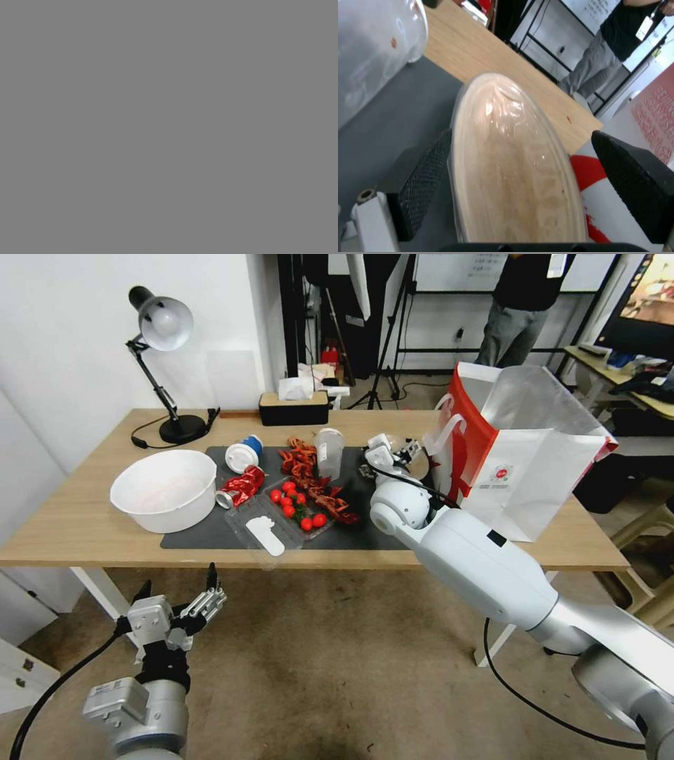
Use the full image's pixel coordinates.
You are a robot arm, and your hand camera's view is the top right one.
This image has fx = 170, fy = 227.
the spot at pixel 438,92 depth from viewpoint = 25.3 cm.
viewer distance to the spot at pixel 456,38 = 36.5 cm.
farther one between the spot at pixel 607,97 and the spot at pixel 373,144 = The spot at pixel 607,97.
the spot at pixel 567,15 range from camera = 231.0 cm.
